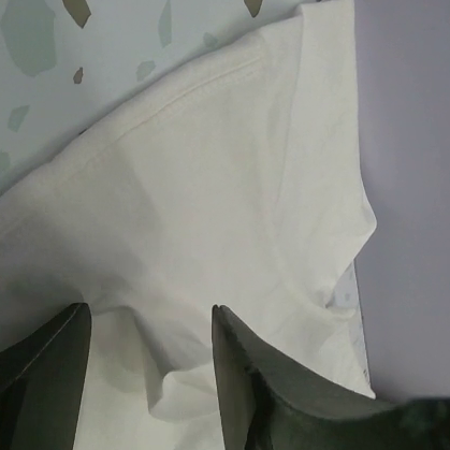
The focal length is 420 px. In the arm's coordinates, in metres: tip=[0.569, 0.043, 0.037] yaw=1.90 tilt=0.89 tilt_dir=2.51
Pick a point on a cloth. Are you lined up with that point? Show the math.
Cloth: at (214, 192)
Going straight down, the gripper lands at: (108, 289)
Offset right in the picture ≈ 0.064 m
Offset up in the picture ≈ 0.026 m
Picture right, in the arm's axes = (cos(yaw), sin(yaw)) = (cos(1.90), sin(1.90)) = (-0.323, 0.946)
Picture up, in the arm's axes = (-sin(yaw), cos(yaw)) = (-0.946, -0.323)
Move = offset right · picture right + offset up · picture up = 0.064 · (-0.323, 0.946) + 0.026 · (-0.946, -0.323) = (-0.045, 0.052) m
Goal = tip + move = (0.569, 0.043) + (-0.045, 0.052) = (0.524, 0.095) m
Length of the move = √((-0.045)² + 0.052²) = 0.069 m
Lined up (within 0.02 m)? 0.069 ≥ 0.02, so no
